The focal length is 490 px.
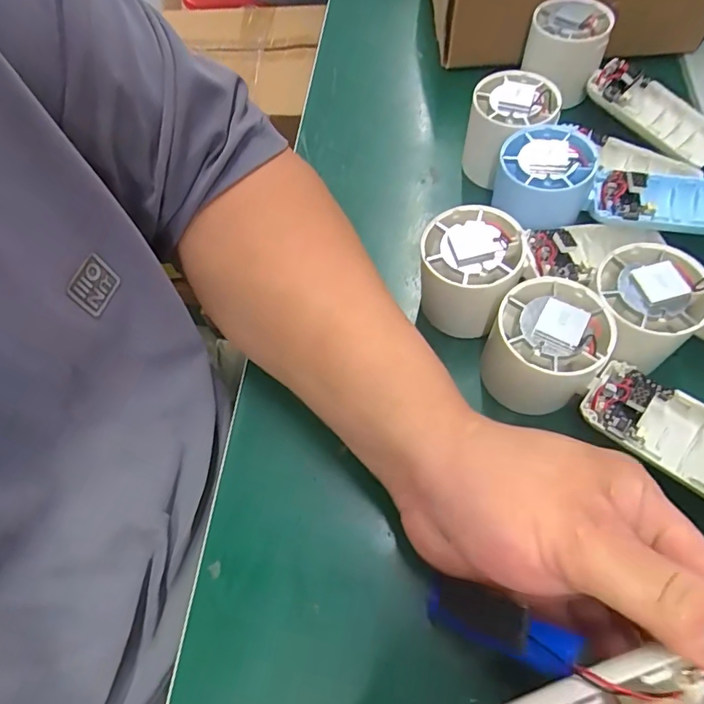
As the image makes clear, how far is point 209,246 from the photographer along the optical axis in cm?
24.7

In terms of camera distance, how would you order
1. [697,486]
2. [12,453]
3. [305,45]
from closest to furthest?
[12,453], [697,486], [305,45]

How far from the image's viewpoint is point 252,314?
0.246 metres

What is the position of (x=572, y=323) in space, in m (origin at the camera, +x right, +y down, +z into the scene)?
(0.102, -0.013, 0.227)

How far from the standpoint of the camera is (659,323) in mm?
234

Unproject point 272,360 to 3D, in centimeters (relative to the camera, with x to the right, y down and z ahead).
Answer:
(-4.1, 0.4, 25.0)

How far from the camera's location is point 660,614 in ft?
0.460

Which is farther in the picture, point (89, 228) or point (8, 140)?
point (89, 228)

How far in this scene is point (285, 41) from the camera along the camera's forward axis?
2.000 ft

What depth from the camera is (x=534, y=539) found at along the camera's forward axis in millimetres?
159

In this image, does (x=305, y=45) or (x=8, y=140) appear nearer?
(x=8, y=140)

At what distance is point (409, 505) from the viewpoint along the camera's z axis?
0.200 metres

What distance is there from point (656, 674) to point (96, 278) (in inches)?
9.57

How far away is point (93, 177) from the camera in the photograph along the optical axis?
19.7cm

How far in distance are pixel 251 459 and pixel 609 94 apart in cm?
33.6

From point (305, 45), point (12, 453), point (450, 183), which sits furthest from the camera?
point (305, 45)

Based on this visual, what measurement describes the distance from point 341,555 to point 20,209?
0.659 feet

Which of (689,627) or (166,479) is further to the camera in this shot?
(166,479)

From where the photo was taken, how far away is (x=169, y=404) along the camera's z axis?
10.28 inches

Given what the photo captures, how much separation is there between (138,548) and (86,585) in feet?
0.080

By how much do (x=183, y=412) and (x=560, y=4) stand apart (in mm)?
375

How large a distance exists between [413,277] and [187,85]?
0.161m

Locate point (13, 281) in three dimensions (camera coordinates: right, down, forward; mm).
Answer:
(-120, -25, 174)
